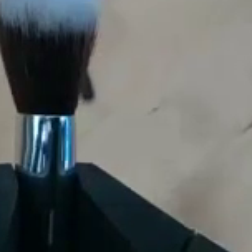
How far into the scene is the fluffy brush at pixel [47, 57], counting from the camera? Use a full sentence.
The depth of the fluffy brush at pixel [47, 57] is 3.6 inches.
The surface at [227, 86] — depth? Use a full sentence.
The estimated depth of the surface at [227, 86] from the camera is 11.4 inches.
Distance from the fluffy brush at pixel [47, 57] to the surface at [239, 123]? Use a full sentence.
A string stretched from the surface at [239, 123] to the fluffy brush at pixel [47, 57] would measure 8.0 inches.
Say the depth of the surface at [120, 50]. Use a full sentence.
The depth of the surface at [120, 50] is 11.5 inches.
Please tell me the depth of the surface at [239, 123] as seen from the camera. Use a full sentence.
The camera sees the surface at [239, 123] at a depth of 11.2 inches.
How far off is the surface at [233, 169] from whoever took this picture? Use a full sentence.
The z-distance from the camera to the surface at [233, 169] is 10.8 inches.
